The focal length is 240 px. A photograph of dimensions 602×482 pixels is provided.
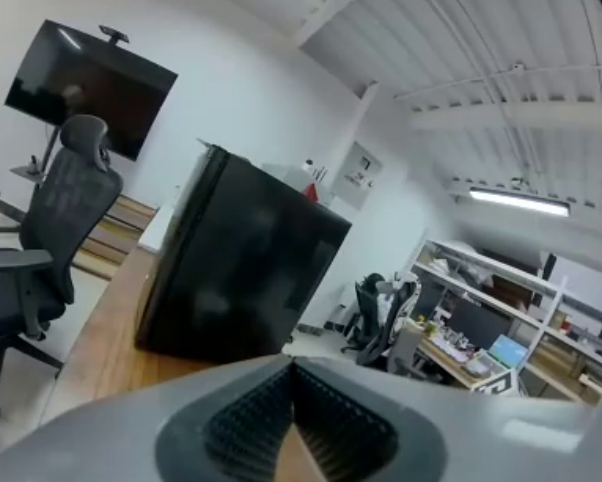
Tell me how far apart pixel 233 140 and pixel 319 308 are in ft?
6.543

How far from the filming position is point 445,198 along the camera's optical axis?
346.1 centimetres

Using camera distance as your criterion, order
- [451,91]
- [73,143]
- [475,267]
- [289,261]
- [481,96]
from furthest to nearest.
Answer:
[475,267] → [451,91] → [481,96] → [73,143] → [289,261]

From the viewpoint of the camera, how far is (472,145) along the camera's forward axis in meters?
2.406

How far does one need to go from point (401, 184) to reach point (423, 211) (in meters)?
0.719

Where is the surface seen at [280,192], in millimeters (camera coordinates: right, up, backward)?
(-41, 101, -481)

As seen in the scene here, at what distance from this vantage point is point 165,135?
1707 millimetres

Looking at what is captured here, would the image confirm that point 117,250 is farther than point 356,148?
No

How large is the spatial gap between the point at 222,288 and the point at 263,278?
0.309ft

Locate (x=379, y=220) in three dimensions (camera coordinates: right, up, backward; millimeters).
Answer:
(934, 243, -2754)

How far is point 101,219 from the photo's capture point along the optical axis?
2.347ft

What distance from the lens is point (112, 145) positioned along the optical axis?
4.254ft

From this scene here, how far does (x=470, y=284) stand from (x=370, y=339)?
2.511 meters

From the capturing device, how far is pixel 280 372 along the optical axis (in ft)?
0.309

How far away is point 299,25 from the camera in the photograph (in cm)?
180.9

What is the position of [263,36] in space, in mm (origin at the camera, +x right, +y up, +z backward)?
(-326, 1930, -1812)

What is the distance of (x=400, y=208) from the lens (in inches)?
114.15

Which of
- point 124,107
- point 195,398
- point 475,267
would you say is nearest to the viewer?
point 195,398

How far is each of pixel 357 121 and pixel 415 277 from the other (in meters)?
1.657

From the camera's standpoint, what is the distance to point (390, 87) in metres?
2.289

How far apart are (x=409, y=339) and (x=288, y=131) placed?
2.046 metres

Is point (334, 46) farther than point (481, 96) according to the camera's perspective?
Yes

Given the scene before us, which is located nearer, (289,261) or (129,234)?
(289,261)
